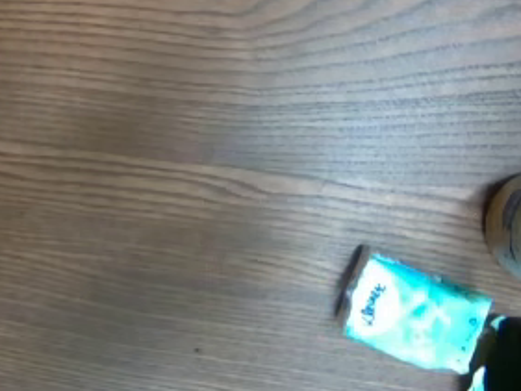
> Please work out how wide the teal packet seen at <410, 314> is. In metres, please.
roughly 0.05 m
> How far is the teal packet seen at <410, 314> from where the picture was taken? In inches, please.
roughly 14 in
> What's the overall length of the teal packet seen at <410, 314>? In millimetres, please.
roughly 78 mm
